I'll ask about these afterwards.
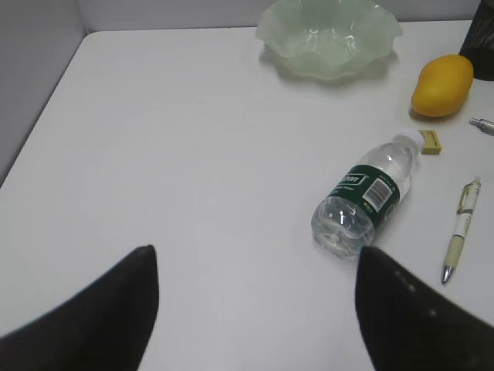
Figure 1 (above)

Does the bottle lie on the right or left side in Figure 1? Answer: right
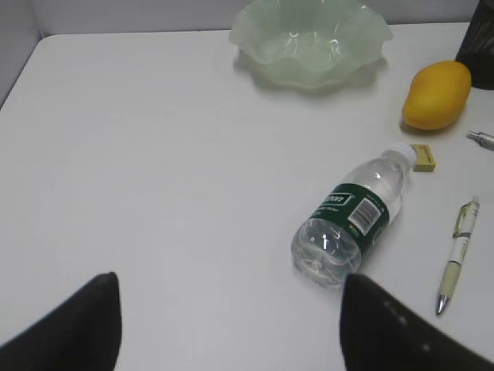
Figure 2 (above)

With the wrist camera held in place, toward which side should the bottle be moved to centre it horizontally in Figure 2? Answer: left
